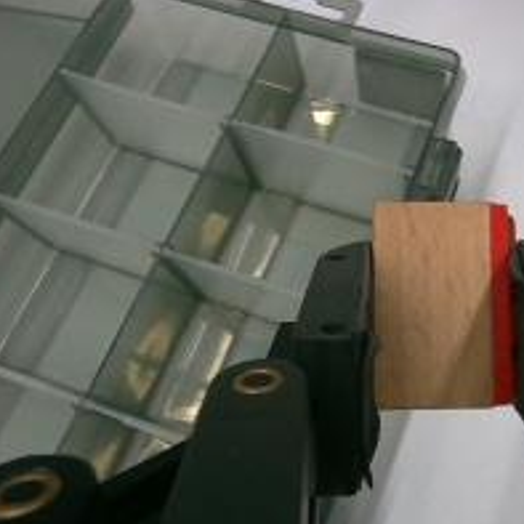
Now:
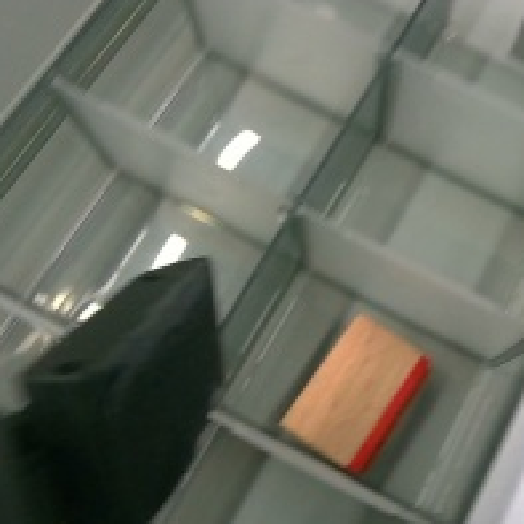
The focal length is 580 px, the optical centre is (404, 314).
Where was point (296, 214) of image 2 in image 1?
[162, 255]
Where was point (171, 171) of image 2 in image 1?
[92, 244]
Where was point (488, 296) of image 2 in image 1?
hidden
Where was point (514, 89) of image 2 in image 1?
[369, 127]
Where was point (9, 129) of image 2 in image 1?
out of view
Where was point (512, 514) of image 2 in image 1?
[394, 473]
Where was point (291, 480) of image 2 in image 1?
hidden
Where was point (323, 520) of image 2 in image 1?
hidden
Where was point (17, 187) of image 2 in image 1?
out of view
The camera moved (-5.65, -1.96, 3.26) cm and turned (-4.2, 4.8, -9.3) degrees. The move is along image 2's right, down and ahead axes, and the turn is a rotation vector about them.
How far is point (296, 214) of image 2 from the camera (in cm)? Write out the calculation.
Match in image 1: (162, 255)
Lens distortion: small
Without the rotation = (162, 255) rotated by (4.2, -4.8, 9.3) degrees = (116, 164)
Parallax in x = 116 - 296 = -180 px
Pixels from centre = 116 - 404 = -288 px
Depth = (focal length * move right - pixels from centre * move ahead) / parallax = (580 * (-5.65) - (-288) * 3.26) / (-180) = (-3277 - (-938.88)) / (-180) = -2338.12 / (-180) = 13.0 cm
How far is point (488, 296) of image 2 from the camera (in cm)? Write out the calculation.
Match in image 1: hidden, so can't triangulate
Estimated depth ~ 17.6 cm
